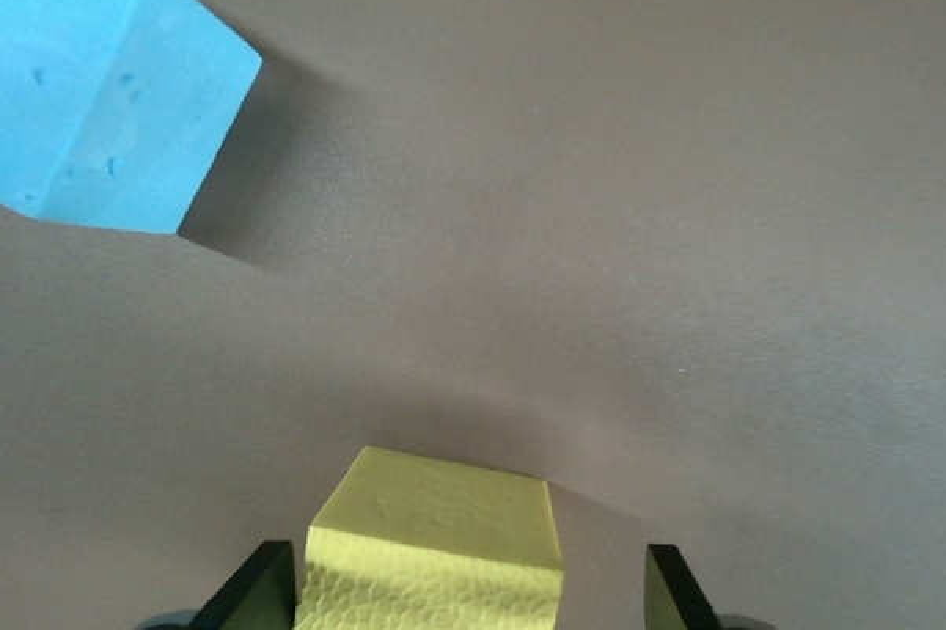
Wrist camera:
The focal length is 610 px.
Input: How far is the fingertip position from the yellow block located at (x=428, y=610)? Use centimetres.
Output: 2.5cm
Input: The light blue block located at (x=128, y=82) within 20cm of the fingers' ends?
Output: Yes
